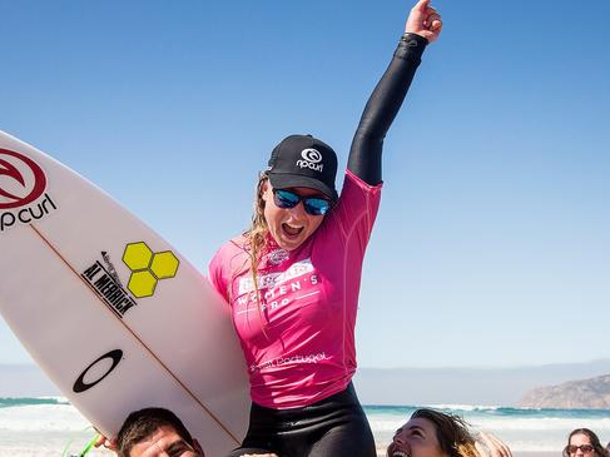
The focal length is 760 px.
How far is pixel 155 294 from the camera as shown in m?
3.59

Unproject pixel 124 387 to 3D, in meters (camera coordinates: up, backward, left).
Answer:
(-0.72, -3.46, 0.82)

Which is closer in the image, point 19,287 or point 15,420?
point 19,287

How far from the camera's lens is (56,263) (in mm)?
3487

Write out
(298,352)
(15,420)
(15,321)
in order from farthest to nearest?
(15,420), (15,321), (298,352)

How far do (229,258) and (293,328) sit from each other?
0.54 m

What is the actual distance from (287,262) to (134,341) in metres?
1.11

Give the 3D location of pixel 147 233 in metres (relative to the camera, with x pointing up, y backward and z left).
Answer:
(-0.02, -3.68, 0.76)

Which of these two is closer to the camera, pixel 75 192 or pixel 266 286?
pixel 266 286

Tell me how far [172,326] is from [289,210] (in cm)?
110

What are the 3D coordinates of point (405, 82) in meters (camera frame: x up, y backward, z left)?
(0.56, -2.90, -0.38)

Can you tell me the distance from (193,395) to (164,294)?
1.59ft

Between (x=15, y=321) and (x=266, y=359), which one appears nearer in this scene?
(x=266, y=359)

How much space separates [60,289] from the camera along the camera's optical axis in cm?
348

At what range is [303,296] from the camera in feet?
8.84

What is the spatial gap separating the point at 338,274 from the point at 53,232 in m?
1.50

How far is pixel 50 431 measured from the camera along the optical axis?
16.8m

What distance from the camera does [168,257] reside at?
12.1 feet

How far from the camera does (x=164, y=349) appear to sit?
3.55m

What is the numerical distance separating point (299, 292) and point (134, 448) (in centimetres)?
85

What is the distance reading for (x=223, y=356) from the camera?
11.1ft

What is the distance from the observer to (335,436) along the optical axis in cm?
264

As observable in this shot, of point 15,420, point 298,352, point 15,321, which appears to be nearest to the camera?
point 298,352
